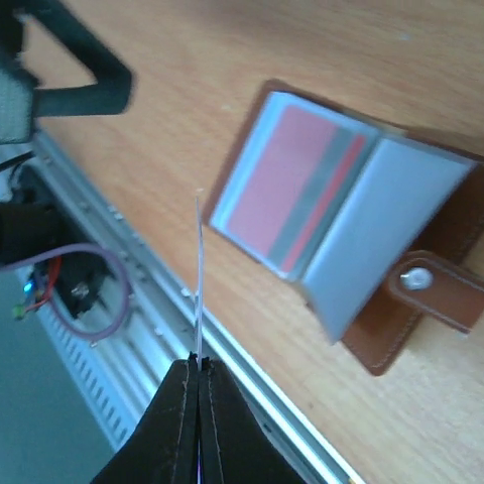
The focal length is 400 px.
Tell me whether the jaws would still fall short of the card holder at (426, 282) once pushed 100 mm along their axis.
no
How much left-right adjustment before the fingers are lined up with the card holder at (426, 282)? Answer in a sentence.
Seen from the wrist camera, the card holder at (426, 282) is offset from the fingertips by 80 mm right.
